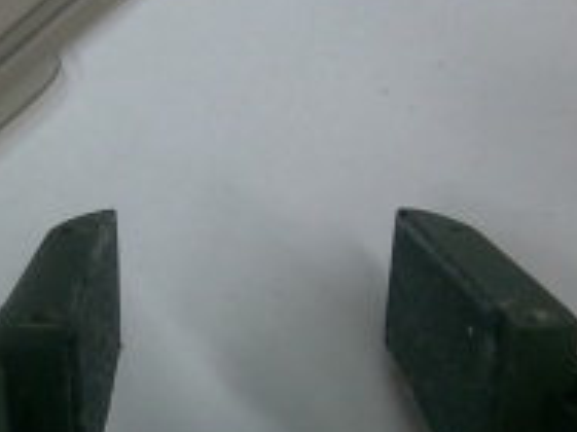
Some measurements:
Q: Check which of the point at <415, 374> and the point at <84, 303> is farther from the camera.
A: The point at <415, 374> lies farther out.
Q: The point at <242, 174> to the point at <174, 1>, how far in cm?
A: About 4.8 cm, straight-line.
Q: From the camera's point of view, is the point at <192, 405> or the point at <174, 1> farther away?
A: The point at <174, 1> is further away.
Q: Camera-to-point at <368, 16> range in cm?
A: Depth: 14.4 cm.
